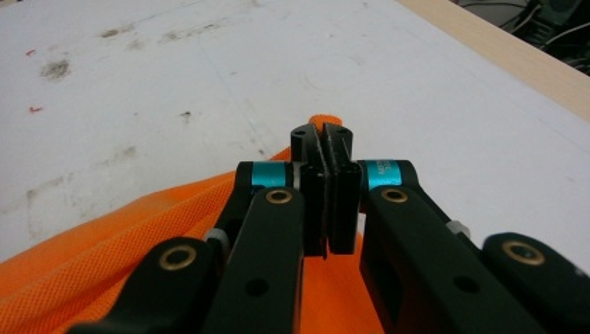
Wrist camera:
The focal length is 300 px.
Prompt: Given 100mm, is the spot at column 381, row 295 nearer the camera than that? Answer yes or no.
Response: Yes.

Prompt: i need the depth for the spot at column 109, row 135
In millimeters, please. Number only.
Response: 236

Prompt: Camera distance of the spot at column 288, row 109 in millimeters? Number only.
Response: 238

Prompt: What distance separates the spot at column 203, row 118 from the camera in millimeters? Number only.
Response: 239

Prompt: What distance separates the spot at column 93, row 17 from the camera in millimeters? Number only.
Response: 344

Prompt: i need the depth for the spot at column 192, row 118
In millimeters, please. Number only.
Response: 239

